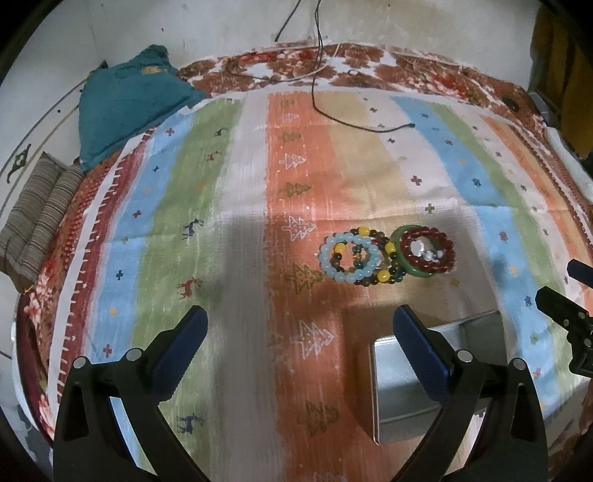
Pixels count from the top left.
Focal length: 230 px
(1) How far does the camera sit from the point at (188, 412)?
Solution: 17.0 centimetres
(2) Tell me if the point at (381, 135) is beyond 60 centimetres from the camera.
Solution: no
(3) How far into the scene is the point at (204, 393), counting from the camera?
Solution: 18.3 centimetres
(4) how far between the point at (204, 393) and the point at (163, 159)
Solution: 42.1 centimetres
